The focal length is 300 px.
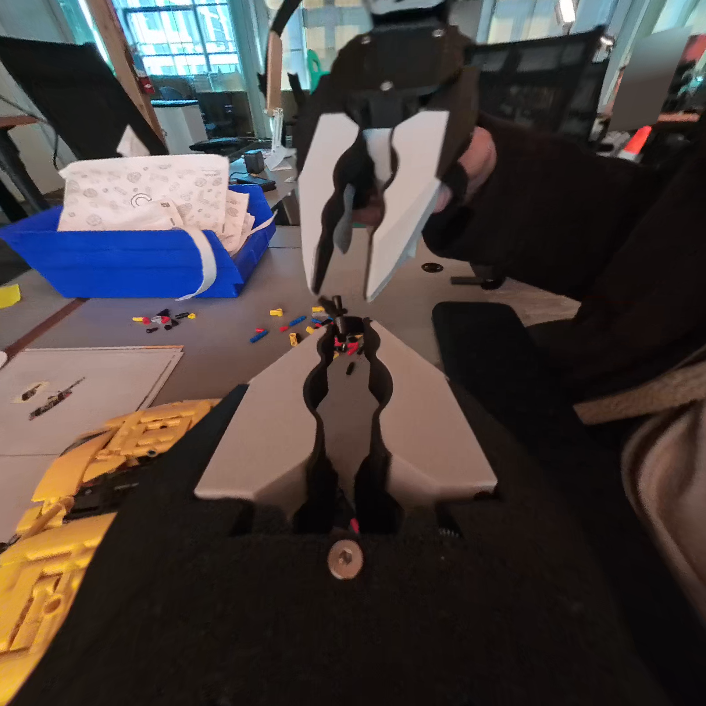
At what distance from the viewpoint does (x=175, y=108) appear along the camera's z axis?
3.92 meters

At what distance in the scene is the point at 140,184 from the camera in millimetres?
447

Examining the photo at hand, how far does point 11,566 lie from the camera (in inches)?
5.32

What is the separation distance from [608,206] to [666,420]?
0.19 meters

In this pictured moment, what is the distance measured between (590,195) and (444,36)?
0.18m

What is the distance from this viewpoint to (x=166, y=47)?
15.669 ft

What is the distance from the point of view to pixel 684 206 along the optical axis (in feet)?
0.69

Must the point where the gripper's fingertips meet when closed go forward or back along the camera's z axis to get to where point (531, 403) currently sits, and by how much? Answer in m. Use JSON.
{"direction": "forward", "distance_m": 0.102}

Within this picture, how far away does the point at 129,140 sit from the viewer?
0.45 meters

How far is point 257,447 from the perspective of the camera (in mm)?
73

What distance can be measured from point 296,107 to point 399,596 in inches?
183.33

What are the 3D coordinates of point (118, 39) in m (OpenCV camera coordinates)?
(-2.266, -3.035, 2.868)

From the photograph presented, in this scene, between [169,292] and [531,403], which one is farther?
[169,292]

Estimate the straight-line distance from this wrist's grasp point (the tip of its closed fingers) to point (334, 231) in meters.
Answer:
0.05

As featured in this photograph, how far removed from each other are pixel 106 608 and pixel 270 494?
0.03m

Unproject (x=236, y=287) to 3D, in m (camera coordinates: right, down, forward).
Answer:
(-0.166, -0.093, 0.422)

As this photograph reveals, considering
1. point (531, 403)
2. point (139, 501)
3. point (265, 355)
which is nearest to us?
point (139, 501)

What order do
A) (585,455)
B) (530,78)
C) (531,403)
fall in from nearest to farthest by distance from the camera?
(585,455) → (531,403) → (530,78)

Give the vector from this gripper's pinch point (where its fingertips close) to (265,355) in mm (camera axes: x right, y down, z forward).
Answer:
(-99, 18, 183)

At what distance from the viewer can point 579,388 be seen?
274 millimetres

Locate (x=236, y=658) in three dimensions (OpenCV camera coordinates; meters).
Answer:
(-0.016, 0.041, 0.040)

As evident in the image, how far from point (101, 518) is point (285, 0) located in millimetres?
1519

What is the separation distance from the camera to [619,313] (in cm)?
24.4

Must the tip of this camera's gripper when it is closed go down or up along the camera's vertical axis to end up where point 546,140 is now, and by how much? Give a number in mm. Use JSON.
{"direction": "up", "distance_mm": 152}

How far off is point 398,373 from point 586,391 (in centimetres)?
26.0

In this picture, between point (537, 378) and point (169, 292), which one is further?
point (169, 292)

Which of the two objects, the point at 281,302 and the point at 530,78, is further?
the point at 530,78
